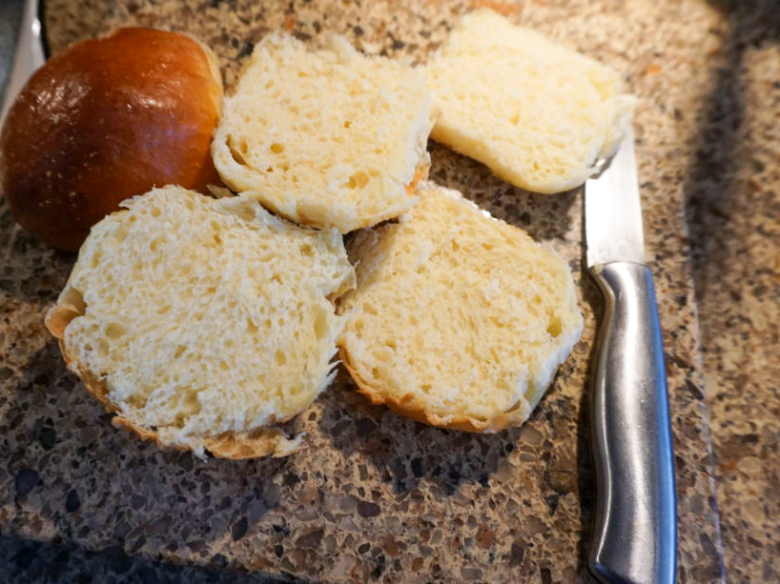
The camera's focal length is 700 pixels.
Q1. What is the true length of the brioche bun @ (108, 130), not its size in pixels (centimeters)? Tell me briefly.
A1. Maybe 8.0 centimeters.

